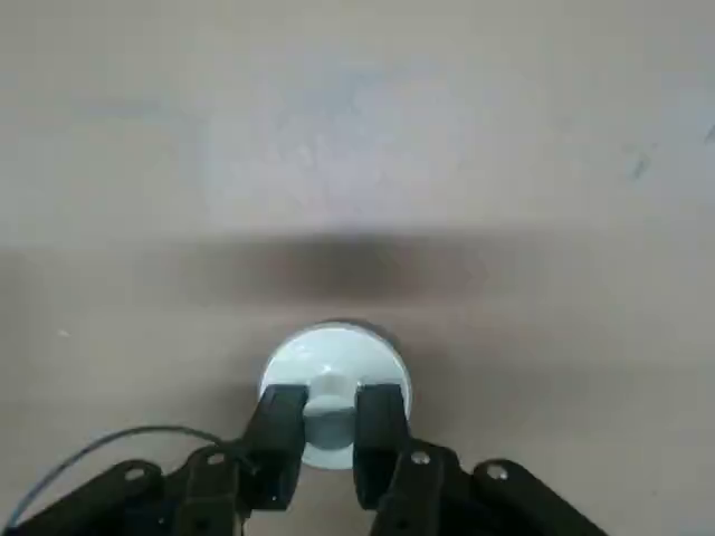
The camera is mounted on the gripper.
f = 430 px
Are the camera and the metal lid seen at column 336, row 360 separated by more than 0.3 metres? No
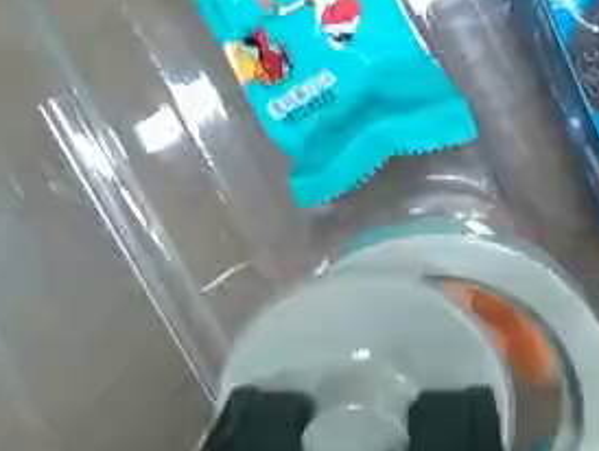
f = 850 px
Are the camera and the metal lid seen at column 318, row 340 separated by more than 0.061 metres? Yes
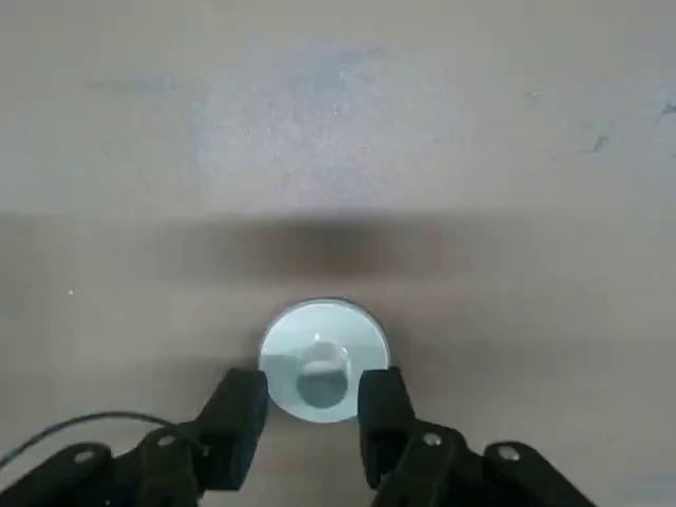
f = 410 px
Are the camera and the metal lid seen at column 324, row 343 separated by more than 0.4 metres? No
